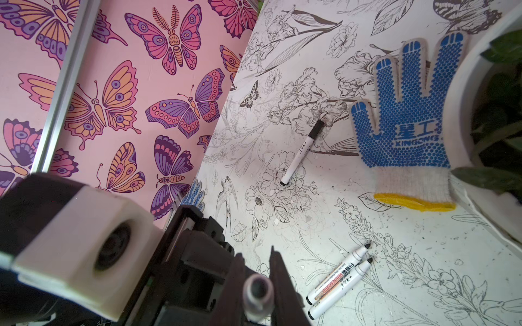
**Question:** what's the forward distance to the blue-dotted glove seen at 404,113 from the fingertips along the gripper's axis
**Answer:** 18.8 cm

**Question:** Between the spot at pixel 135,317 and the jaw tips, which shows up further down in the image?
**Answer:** the spot at pixel 135,317

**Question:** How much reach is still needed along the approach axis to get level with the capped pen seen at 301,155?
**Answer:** 25.4 cm

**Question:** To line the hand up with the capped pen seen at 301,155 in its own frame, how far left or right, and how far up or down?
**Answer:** 9.0 cm to the right, then 6.6 cm down

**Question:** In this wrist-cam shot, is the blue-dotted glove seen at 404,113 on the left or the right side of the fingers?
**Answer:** right

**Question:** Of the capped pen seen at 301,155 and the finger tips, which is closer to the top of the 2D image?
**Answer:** the capped pen seen at 301,155

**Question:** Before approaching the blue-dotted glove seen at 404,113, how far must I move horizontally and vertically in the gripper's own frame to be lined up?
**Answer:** 20.7 cm to the right, then 2.6 cm up

